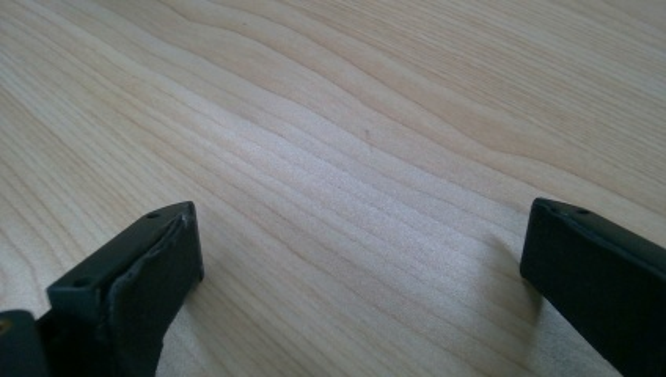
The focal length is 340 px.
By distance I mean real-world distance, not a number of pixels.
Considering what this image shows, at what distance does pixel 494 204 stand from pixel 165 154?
10.9cm

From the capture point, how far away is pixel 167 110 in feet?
0.41

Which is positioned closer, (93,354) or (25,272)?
(93,354)

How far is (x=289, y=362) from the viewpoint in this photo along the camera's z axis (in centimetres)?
8.8

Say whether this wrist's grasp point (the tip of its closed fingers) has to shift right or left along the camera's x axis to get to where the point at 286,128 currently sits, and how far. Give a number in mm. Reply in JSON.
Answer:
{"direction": "left", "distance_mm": 25}

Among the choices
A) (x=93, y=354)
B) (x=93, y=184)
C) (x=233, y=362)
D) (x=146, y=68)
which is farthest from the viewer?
(x=146, y=68)

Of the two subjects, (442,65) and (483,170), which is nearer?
(483,170)

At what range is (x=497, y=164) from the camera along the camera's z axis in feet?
0.38

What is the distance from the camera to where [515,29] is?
14.5 centimetres

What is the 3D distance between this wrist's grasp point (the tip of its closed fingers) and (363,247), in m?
0.02

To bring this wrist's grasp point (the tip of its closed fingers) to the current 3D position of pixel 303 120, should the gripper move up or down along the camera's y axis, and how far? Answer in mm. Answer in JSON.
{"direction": "up", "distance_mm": 31}

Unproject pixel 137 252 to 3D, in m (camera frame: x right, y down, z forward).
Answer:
(-0.035, 0.012, 0.061)

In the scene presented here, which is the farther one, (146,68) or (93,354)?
(146,68)

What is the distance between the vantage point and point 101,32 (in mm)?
142

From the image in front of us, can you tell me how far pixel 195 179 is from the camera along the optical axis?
111 millimetres

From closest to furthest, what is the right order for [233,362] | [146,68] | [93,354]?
[93,354] < [233,362] < [146,68]

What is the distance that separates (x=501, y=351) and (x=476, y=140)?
0.07 metres

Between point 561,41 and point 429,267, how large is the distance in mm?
117

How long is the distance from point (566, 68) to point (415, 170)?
0.08 m

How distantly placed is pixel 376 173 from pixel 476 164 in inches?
1.35

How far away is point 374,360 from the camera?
8.8cm

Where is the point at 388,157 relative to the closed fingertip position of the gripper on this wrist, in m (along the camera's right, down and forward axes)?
(0.010, -0.017, 0.003)

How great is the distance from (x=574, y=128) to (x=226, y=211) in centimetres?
12.4

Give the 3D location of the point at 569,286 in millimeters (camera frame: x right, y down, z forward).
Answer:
(50, 21, 71)

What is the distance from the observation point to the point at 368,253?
0.10 metres

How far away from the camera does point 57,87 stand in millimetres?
128

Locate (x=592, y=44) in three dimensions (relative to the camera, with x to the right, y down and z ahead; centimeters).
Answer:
(10.8, -6.0, 14.1)
